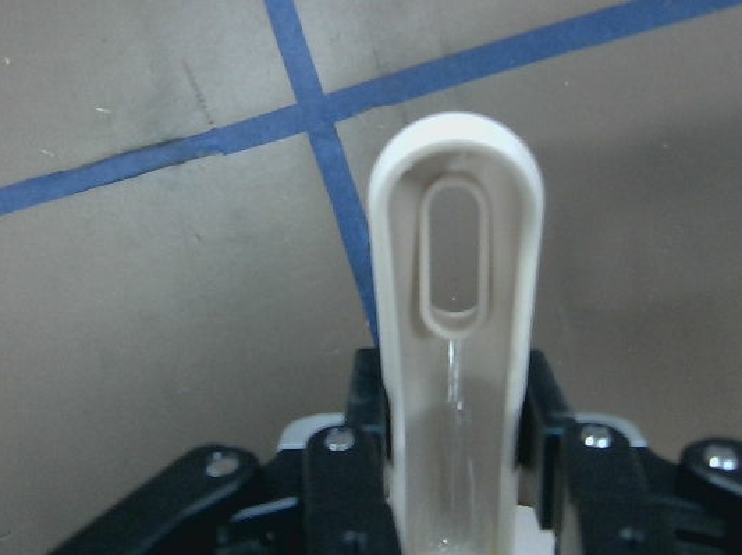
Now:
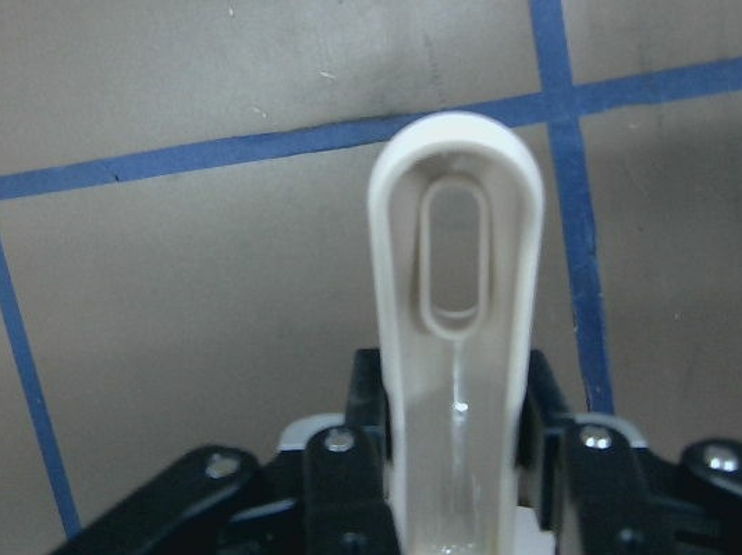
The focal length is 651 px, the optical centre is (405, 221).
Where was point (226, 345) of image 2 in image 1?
[54, 381]
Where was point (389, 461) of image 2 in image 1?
moved
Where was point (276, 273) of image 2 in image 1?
[88, 305]
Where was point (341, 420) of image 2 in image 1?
on the gripper
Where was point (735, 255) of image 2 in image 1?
hidden
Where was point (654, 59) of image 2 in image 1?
[389, 61]
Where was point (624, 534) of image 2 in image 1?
on the gripper
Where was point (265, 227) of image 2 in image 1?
[71, 262]
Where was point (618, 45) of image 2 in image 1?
[356, 52]
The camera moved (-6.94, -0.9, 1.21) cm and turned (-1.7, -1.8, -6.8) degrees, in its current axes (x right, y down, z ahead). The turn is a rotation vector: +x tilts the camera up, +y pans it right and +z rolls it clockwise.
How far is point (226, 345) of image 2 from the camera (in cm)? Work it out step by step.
Match in image 1: (54, 381)
Lens distortion: small
With the camera's turn undone = (54, 381) rotated by (1.7, 1.8, 6.8) degrees = (67, 318)
Parallax in x = 67 − 226 = -159 px
Pixels from centre = 67 − 405 = -338 px
Depth = (focal length × move right − pixels from centre × move ahead) ÷ parallax = (651 × (-6.94) − (-338) × 1.21) ÷ (-159) = (-4517.94 − (-408.98)) ÷ (-159) = -4108.96 ÷ (-159) = 25.8 cm
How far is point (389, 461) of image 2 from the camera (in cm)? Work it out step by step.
Match in image 1: it moved, so can't triangulate
Depth ≈ 14.0 cm
